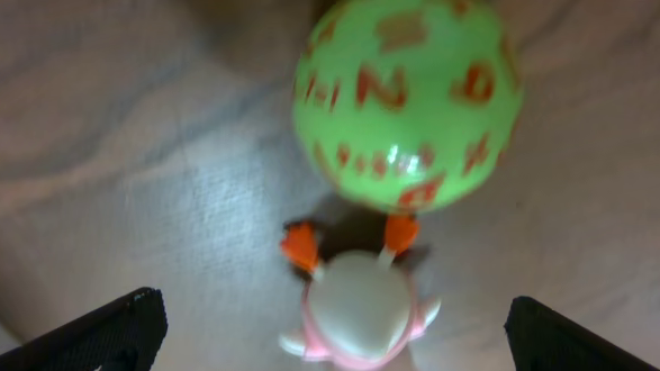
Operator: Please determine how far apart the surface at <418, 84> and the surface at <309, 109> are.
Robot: About 2.8 cm apart.
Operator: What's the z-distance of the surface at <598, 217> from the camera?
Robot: Roughly 18.6 cm from the viewpoint.
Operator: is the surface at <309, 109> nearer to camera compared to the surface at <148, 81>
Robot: Yes
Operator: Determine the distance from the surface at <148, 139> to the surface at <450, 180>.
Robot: Estimated: 12.0 cm.
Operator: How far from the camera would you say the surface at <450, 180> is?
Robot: The camera is 9.0 cm from the surface at <450, 180>.
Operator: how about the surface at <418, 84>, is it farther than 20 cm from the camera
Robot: No
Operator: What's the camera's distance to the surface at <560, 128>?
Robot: Estimated at 15.8 cm.
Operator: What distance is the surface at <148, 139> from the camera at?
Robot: It's about 14.8 cm away.
